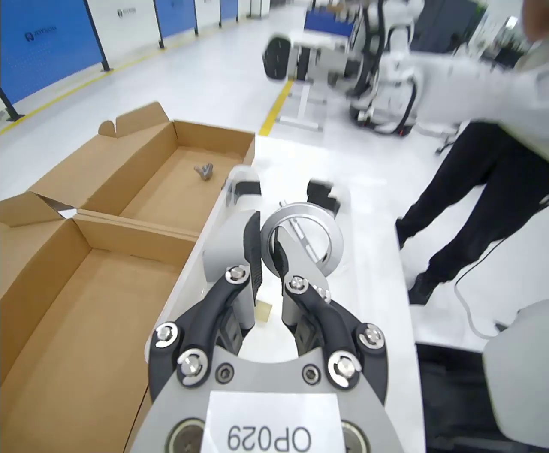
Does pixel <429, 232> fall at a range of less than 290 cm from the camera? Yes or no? yes
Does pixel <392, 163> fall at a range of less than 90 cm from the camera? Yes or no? no
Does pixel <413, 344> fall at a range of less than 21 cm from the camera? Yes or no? no
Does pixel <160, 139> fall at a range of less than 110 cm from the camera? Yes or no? yes
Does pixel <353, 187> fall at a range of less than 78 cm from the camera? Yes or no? yes
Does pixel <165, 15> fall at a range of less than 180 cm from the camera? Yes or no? no
